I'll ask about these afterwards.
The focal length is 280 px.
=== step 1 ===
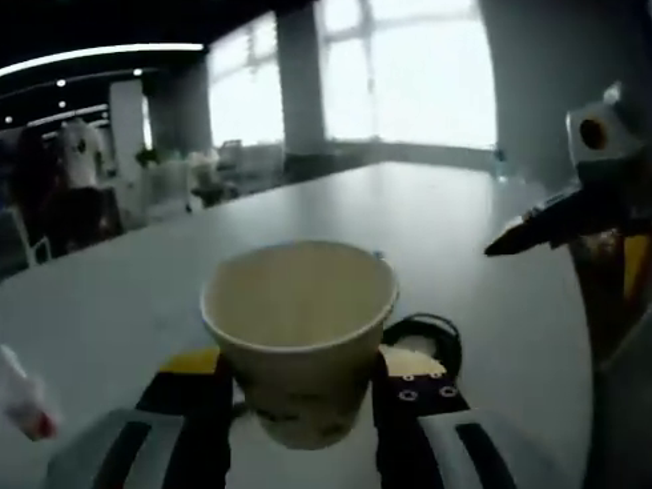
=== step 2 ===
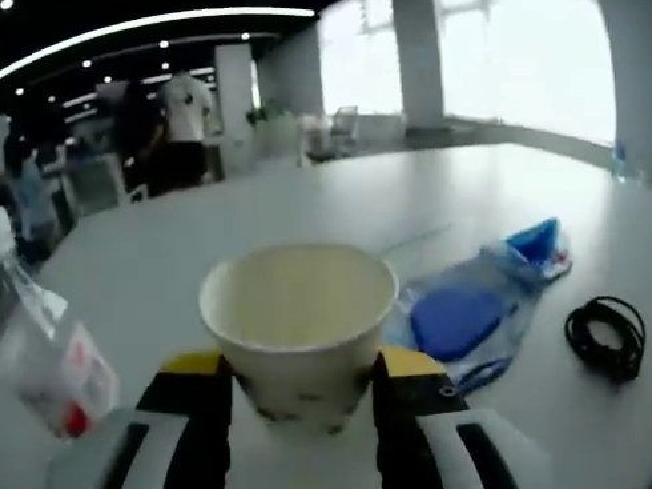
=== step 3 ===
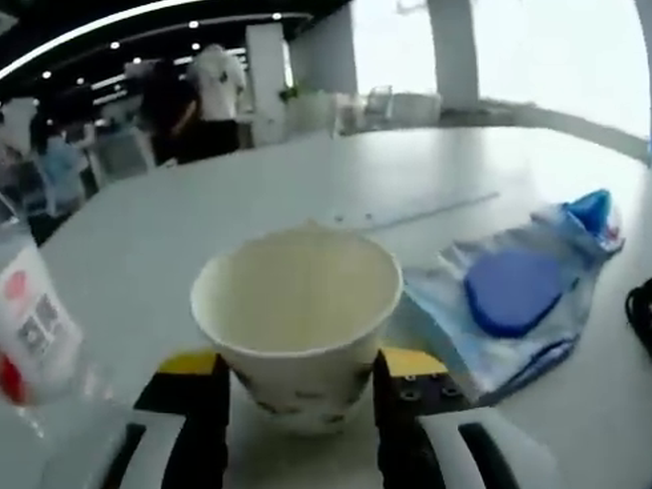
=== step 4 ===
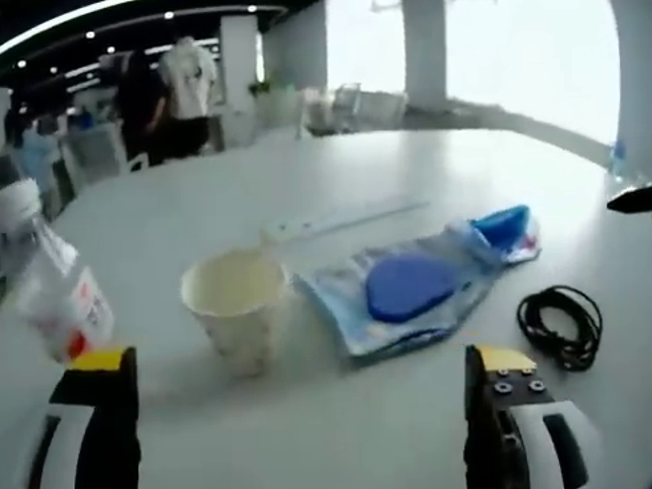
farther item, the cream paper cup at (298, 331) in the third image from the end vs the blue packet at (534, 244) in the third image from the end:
the blue packet
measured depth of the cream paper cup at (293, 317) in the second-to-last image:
12.9 cm
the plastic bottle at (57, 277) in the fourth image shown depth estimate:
10.2 cm
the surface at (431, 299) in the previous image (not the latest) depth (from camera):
17.4 cm
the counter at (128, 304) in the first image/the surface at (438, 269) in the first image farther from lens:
the surface at (438, 269) in the first image
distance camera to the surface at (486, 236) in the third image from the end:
39.5 cm
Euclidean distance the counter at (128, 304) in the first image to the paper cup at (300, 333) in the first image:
45.3 cm
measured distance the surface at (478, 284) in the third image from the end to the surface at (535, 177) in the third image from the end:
76.6 cm
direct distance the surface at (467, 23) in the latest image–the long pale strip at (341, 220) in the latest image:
271.2 cm
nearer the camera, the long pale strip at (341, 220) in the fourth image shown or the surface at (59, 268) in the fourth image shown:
the surface at (59, 268) in the fourth image shown
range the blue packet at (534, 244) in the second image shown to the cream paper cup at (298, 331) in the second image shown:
32.4 cm
